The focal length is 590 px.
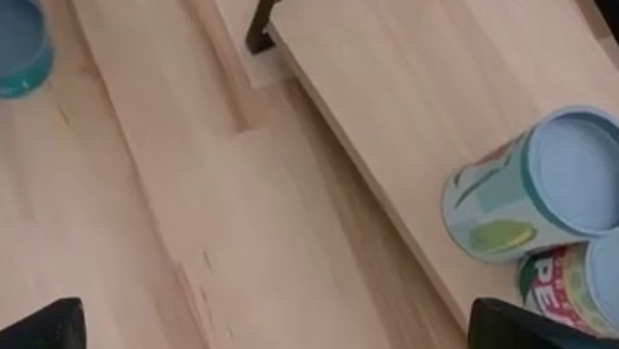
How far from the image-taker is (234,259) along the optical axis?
366 millimetres

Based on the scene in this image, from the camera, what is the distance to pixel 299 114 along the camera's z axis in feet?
1.340

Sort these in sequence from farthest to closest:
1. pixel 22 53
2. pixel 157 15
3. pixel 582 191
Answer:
pixel 157 15
pixel 22 53
pixel 582 191

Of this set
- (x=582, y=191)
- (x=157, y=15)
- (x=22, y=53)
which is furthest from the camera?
(x=157, y=15)

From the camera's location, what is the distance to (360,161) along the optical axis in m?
0.364

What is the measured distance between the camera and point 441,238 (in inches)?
14.27

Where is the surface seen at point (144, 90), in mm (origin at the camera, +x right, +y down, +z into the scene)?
(-110, -55, 382)

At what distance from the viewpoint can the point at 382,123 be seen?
37.3cm

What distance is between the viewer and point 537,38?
0.427m

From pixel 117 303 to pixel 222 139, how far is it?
126 millimetres

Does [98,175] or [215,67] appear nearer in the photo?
[98,175]

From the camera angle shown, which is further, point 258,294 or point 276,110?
point 276,110

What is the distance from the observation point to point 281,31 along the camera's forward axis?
0.371 metres

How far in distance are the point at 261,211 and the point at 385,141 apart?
3.51 inches

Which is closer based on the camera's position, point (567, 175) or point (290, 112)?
point (567, 175)

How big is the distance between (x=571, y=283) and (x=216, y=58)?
0.840ft

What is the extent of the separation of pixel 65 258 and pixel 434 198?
0.745ft

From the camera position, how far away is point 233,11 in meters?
0.418

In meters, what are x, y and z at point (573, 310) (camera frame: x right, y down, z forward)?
(0.139, 0.073, 0.327)

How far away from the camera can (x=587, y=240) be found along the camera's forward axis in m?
0.322

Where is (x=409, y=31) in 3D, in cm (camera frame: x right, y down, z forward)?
(6.2, -9.2, 39.8)

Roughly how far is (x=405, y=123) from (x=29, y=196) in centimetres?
23.7

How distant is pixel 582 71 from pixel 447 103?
0.353 ft
